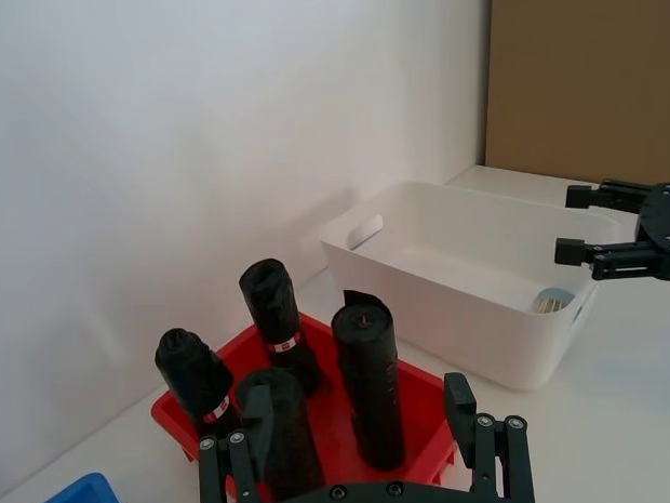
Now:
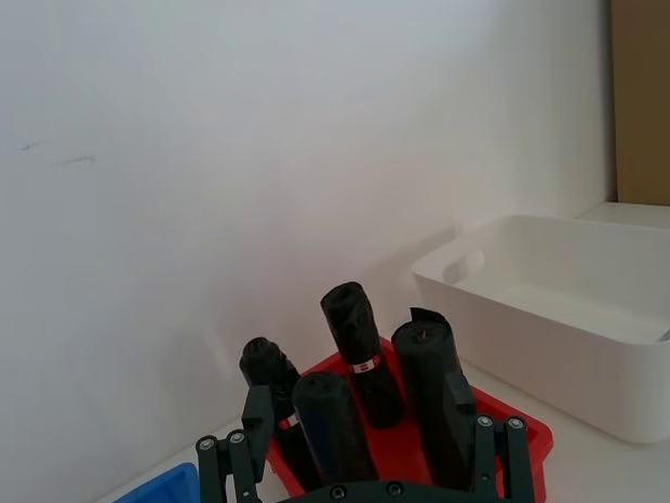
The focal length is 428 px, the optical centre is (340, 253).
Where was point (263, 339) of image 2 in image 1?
[180, 330]
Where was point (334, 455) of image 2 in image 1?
[284, 453]
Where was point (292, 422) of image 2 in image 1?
[217, 414]
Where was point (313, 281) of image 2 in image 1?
[213, 252]
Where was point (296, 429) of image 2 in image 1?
[223, 421]
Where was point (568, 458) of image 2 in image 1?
hidden
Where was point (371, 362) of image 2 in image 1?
[292, 341]
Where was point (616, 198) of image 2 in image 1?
[483, 162]
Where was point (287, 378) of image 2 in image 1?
[214, 371]
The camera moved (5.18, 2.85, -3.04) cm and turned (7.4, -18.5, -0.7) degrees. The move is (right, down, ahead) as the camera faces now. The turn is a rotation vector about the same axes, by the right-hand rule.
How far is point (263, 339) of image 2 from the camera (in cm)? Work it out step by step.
Match in image 1: (180, 330)
Lens distortion: small
With the camera's turn undone = (180, 330) rotated by (-7.4, 18.5, 0.7) degrees = (322, 381)
Disparity in x = 322 - 263 = 59 px
Pixels from centre = 322 - 340 = -18 px
Depth = (focal length · move right - pixels from centre · move ahead) / disparity = (428 · 5.18 - (-18) · (-3.04)) / 59 = (2217.04 - 54.72) / 59 = 2162.32 / 59 = 36.6 cm
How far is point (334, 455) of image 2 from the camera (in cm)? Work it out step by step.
Match in image 1: (284, 453)
Lens distortion: small
With the camera's turn undone = (284, 453) rotated by (-7.4, 18.5, 0.7) degrees = (422, 528)
Disparity in x = 422 - 334 = 88 px
Pixels from centre = 422 - 340 = 82 px
Depth = (focal length · move right - pixels from centre · move ahead) / disparity = (428 · 5.18 - 82 · (-3.04)) / 88 = (2217.04 - (-249.28)) / 88 = 2466.32 / 88 = 28.0 cm
